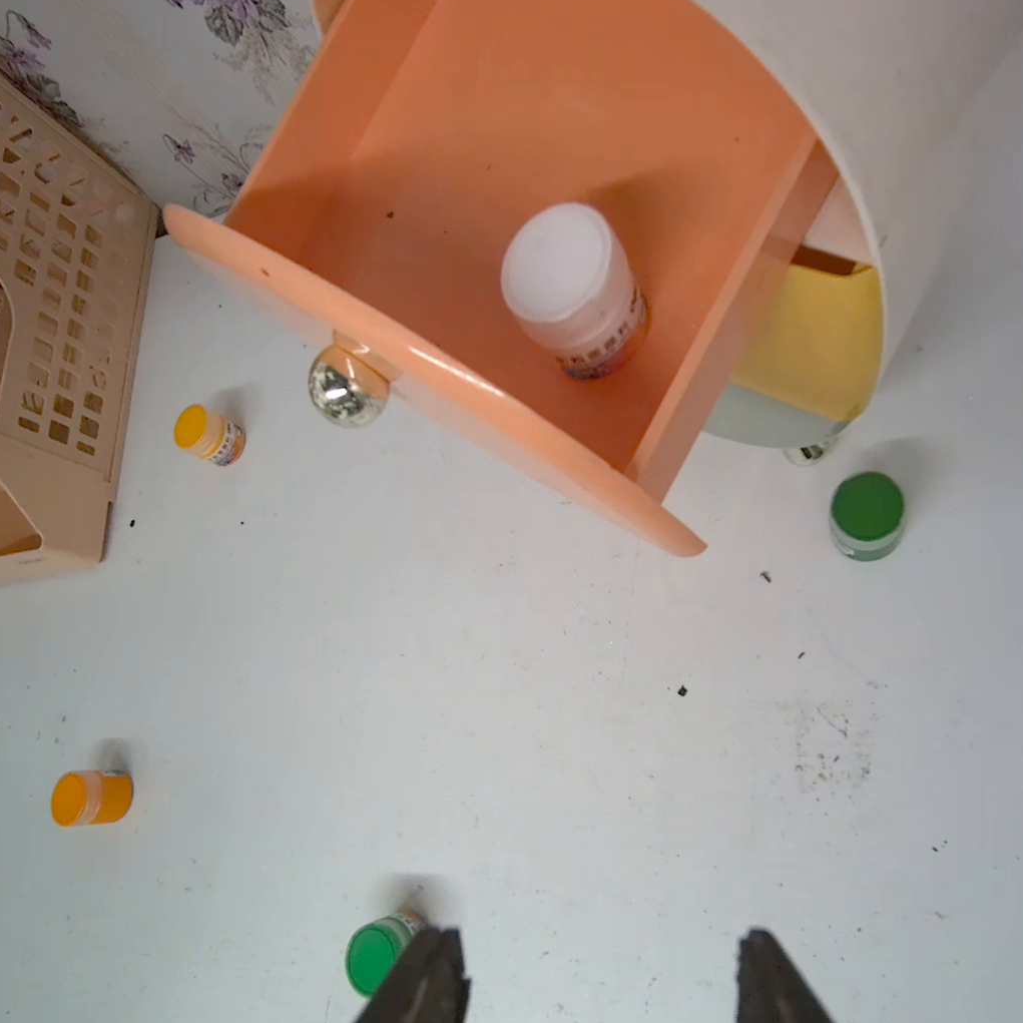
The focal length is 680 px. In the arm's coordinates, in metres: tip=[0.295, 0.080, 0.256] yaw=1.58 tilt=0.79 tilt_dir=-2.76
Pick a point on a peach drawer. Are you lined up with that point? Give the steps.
Peach drawer: pixel (482, 102)
Going straight down, the gripper lands at: (762, 829)
Gap right in the image ≈ -0.069 m
Gap up in the image ≈ 0.245 m
Image right, in the arm's axes = (cos(yaw), sin(yaw)) = (cos(1.58), sin(1.58)) = (-0.009, 1.000)
Image up, in the arm's axes = (-sin(yaw), cos(yaw)) = (-1.000, -0.009)
Move = gap right × image right + gap up × image up = -0.069 × (-0.009, 1.000) + 0.245 × (-1.000, -0.009) = (-0.244, -0.071) m
Goal = tip + move = (0.295, 0.080) + (-0.244, -0.071) = (0.051, 0.009) m
Distance to move = √((-0.244)² + (-0.071)²) = 0.254 m
Lined up (within 0.02 m)? 0.254 ≥ 0.02, so no
